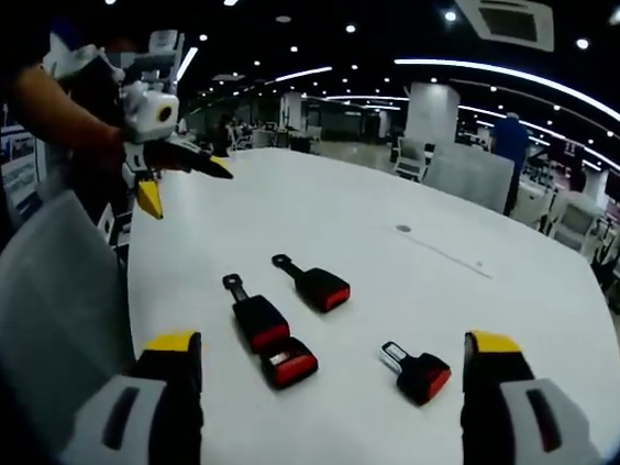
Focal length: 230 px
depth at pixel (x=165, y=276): 33.1 centimeters
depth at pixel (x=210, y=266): 36.9 centimeters
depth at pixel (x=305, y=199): 70.5 centimeters
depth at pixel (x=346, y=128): 564.2 centimeters
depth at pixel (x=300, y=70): 493.6 centimeters
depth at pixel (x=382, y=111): 531.2 centimeters
